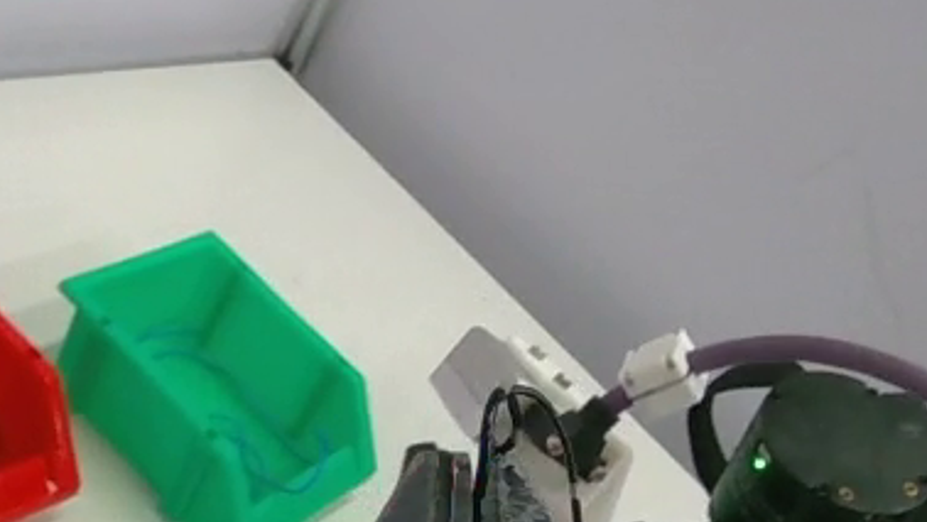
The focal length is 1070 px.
Splitting the photo down the middle, which half would be safe to throw away if the green plastic bin at x=226, y=385 is needed, left or right?
Right

Which side of the image, left or right, is nearer to the green plastic bin at x=226, y=385?
Left

